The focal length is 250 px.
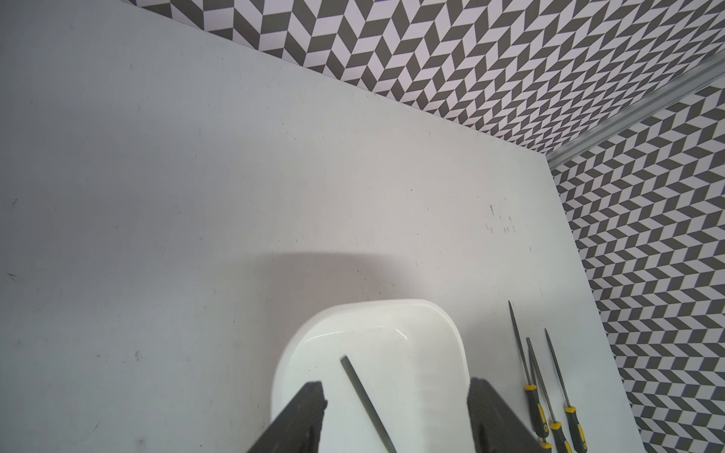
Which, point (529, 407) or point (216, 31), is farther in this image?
point (529, 407)

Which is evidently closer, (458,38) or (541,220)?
(458,38)

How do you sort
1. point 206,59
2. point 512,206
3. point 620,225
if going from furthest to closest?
point 620,225, point 512,206, point 206,59

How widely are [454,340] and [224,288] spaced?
0.702 ft

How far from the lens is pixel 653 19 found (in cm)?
37.9

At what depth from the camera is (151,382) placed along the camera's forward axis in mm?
167

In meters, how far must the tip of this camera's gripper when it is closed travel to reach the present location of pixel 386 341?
0.184

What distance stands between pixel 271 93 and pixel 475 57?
302 mm

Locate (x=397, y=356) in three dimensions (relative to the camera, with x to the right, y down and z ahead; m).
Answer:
(0.025, 0.122, 0.272)

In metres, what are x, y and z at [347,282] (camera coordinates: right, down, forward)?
(-0.028, 0.048, 0.270)

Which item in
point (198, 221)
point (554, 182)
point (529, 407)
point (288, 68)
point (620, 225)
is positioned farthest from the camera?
point (554, 182)

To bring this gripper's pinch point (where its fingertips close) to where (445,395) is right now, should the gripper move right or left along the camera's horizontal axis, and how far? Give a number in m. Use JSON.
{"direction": "right", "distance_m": 0.070}

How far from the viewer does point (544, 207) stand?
58.6cm

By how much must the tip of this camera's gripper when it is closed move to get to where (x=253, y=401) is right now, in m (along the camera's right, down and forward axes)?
(-0.092, 0.068, 0.097)

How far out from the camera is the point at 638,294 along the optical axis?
585mm

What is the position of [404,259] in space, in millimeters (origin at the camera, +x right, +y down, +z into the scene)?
(40, 30, 325)

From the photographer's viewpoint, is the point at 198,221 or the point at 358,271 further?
the point at 358,271

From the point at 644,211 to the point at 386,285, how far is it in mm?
672

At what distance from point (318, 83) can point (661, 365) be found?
2.837 ft

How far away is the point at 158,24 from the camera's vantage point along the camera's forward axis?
0.825 feet

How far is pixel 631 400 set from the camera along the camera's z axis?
23.18 inches

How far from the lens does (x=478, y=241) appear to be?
424 millimetres

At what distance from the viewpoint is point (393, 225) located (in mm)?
331

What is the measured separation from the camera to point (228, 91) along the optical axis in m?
0.269

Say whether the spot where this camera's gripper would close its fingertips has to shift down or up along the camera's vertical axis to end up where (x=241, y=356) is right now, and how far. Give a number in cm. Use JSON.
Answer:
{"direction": "down", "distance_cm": 3.9}

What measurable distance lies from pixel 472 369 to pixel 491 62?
424mm

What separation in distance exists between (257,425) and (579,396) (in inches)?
21.05
